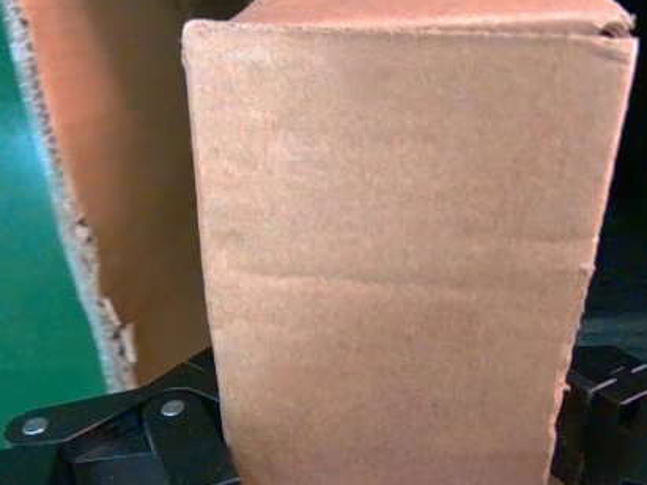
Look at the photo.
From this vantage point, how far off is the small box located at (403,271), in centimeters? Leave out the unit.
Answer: 10.0
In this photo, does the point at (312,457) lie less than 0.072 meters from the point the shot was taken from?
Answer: No.
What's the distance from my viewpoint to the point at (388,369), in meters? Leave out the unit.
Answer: 0.108
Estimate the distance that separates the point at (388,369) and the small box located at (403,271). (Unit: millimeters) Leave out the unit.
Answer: 18
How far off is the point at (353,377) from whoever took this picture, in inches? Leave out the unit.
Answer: 4.3
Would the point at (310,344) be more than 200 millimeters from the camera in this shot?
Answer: No.
